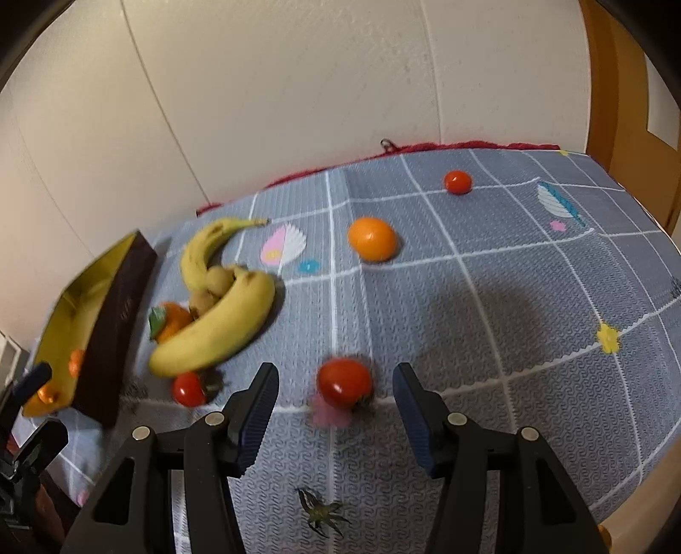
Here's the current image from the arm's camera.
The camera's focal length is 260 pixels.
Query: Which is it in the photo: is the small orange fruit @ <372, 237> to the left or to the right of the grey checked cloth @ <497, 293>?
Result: Left
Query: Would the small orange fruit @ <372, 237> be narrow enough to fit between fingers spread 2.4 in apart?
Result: Yes
